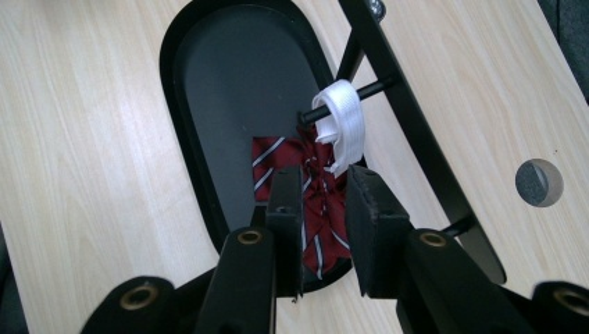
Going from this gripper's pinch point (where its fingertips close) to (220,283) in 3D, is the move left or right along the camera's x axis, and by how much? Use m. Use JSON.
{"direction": "left", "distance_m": 0.022}

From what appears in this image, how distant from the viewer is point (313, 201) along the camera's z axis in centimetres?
28.5

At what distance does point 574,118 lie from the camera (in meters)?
0.317

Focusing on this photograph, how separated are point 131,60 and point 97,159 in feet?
0.356

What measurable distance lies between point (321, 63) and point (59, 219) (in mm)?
302

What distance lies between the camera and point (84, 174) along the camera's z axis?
0.301 meters

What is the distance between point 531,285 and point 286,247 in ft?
1.112

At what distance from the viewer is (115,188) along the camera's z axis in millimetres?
300

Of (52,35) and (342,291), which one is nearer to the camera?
(342,291)

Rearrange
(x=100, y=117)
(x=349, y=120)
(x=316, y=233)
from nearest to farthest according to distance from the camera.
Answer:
(x=349, y=120) → (x=316, y=233) → (x=100, y=117)

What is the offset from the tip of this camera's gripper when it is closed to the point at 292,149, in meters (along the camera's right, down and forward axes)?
(-0.010, -0.023, 0.187)

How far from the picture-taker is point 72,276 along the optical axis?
0.289 m

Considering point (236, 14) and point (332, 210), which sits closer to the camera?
point (332, 210)

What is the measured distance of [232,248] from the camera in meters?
0.066

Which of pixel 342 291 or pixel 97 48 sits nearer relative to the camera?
pixel 342 291

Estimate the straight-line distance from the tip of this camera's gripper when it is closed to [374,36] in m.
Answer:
0.063

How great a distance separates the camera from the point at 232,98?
1.018ft

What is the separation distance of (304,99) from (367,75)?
71 mm

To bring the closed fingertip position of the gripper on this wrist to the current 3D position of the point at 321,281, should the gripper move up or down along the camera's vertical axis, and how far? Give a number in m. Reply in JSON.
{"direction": "down", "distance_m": 0.097}

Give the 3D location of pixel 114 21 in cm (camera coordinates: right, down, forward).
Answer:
(-19.3, -15.6, 32.2)

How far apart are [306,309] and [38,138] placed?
1.047ft

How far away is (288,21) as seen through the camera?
12.46 inches

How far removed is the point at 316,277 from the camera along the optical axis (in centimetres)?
28.0

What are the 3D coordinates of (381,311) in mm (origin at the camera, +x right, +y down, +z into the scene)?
(85, 140, 292)

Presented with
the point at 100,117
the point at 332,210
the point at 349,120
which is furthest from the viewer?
the point at 100,117

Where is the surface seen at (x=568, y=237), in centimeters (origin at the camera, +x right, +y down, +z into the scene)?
(27.8, 7.1, 30.3)

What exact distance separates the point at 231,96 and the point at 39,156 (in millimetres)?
202
